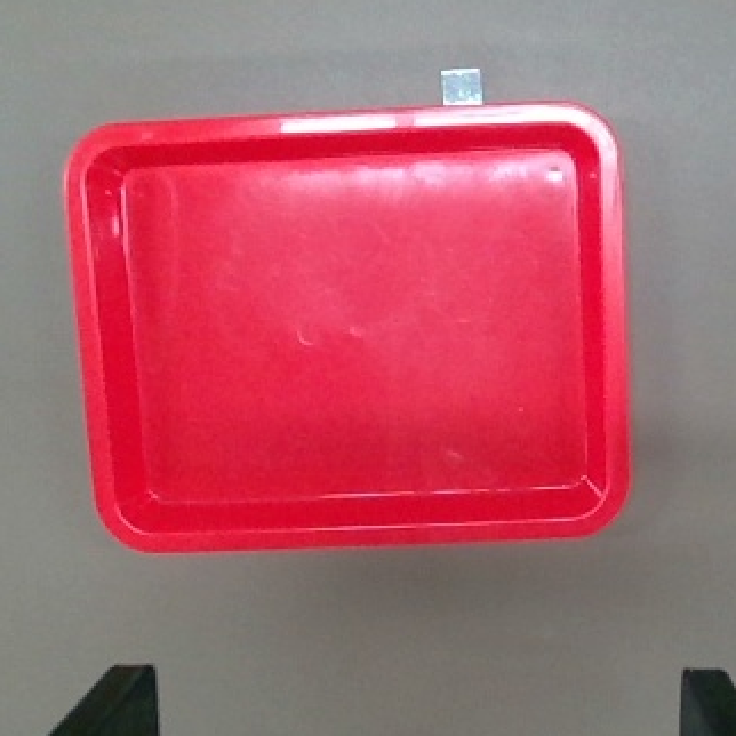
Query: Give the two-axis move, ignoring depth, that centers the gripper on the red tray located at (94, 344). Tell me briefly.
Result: 23 cm to the left and 3 cm up, roughly.
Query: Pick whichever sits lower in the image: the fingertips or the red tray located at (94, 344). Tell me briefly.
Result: The fingertips are lower in the image.
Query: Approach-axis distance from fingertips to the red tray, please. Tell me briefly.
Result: 38 cm in the pointing direction.
